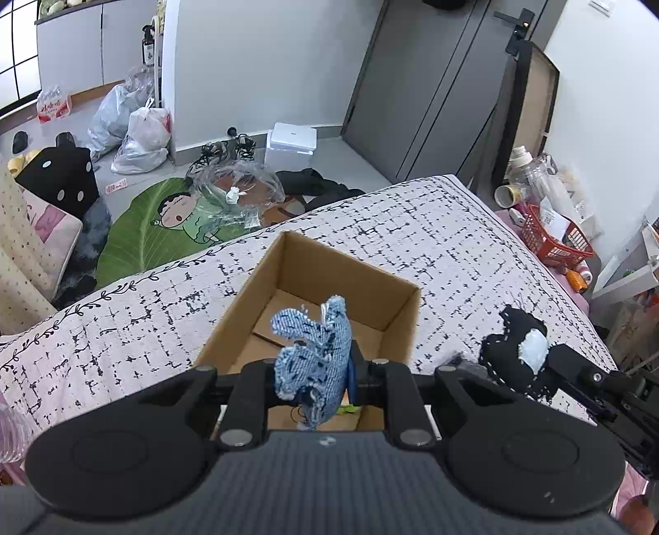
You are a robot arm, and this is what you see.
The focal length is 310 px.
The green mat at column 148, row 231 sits 92 cm from the camera.
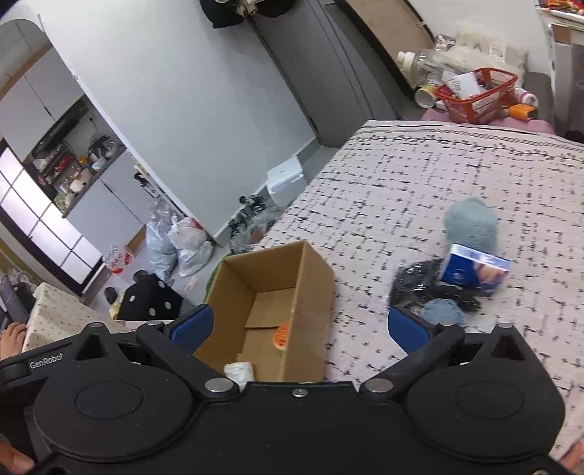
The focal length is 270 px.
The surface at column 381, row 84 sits 64 cm from the camera.
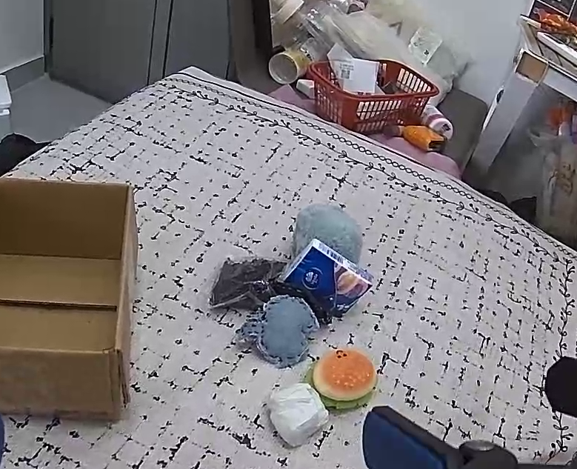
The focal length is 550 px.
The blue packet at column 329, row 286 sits 53 cm from the camera.
